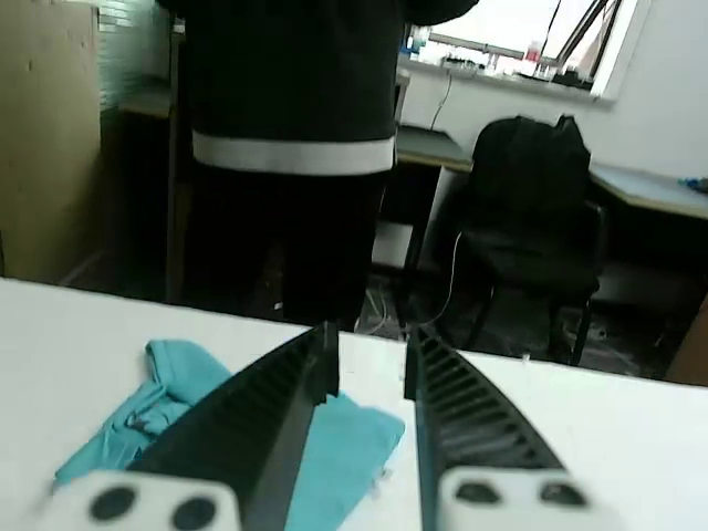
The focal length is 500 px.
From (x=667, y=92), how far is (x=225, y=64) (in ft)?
6.51

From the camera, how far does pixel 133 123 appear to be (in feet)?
5.19

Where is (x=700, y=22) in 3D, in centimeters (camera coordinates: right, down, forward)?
(135.8, -90.6, 191.3)

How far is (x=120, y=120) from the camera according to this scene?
149.6 cm

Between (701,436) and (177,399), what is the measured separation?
1.643 feet

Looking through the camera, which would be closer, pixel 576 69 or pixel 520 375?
pixel 520 375

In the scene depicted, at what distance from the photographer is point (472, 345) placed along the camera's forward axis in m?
1.93

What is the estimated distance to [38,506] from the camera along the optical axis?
32.1 centimetres

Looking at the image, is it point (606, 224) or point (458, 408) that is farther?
point (606, 224)

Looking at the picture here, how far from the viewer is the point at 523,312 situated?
2165mm

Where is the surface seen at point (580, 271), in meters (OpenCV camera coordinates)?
(0.832, 0.048, 1.804)

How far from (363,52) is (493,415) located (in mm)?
727

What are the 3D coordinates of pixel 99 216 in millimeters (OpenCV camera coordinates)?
(-707, -119, 1433)

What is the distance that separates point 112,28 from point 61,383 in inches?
52.86

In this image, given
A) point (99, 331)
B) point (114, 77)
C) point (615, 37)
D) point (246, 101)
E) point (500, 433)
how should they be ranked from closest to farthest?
point (500, 433) → point (99, 331) → point (246, 101) → point (114, 77) → point (615, 37)

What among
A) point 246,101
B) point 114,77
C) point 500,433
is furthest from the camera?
point 114,77

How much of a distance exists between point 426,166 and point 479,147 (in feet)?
0.83

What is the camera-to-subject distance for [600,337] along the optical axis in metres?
2.19

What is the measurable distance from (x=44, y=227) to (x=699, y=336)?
2037 millimetres

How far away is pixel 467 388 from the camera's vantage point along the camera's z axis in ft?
0.35

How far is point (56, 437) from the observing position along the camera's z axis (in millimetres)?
372

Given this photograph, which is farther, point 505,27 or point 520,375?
point 505,27

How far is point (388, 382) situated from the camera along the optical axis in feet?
1.63
